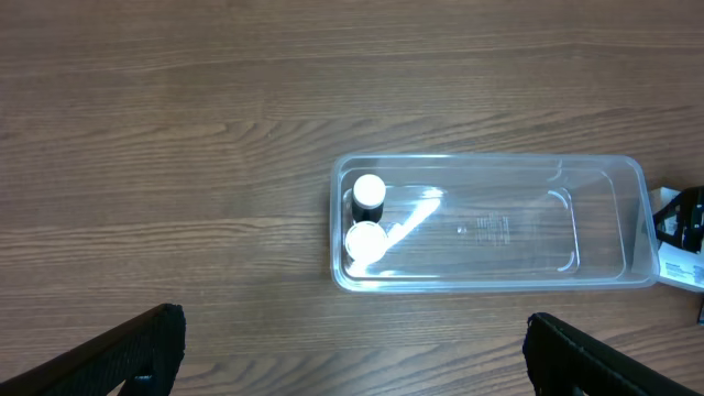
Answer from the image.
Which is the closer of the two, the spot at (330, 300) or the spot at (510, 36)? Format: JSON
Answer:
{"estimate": "spot at (330, 300)"}
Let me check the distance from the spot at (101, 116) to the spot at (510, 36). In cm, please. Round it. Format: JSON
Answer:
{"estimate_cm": 56}
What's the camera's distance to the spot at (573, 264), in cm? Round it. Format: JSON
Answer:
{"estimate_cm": 44}
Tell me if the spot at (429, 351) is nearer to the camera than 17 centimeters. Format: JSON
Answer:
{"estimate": false}
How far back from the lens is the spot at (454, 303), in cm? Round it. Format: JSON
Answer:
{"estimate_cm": 42}
